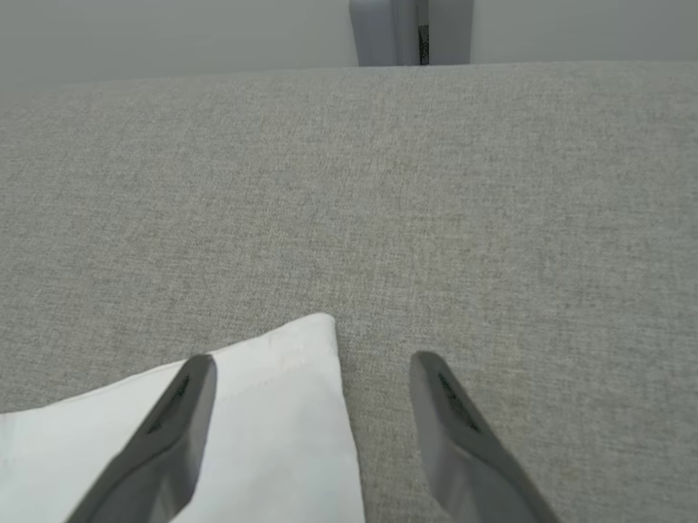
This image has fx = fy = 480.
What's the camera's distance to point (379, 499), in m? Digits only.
0.122
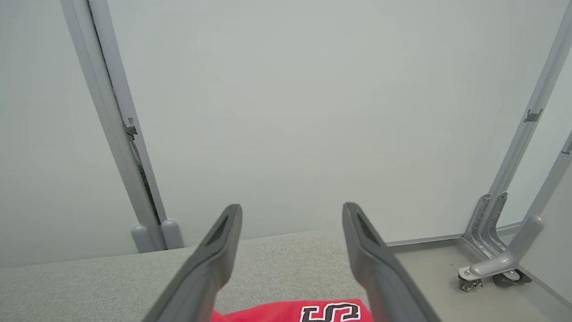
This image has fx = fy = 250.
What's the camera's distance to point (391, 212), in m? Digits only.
0.726
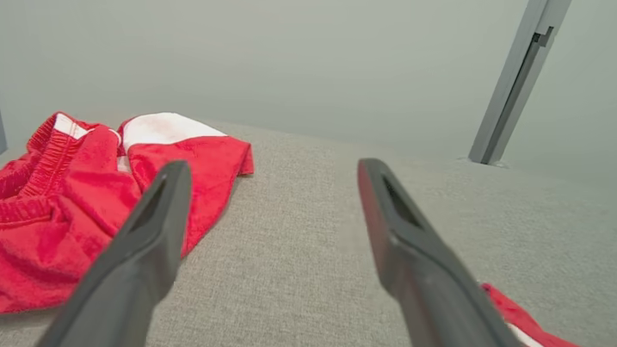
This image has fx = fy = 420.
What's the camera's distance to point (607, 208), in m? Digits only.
0.466
